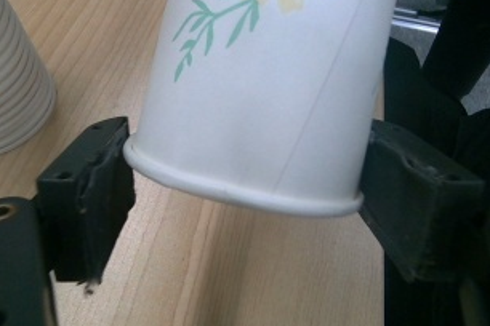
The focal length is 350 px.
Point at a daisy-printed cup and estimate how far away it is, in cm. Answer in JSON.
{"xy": [250, 138], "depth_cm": 7.3}
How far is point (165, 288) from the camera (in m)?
0.154
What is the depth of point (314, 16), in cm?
7.1
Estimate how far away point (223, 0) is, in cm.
7.2
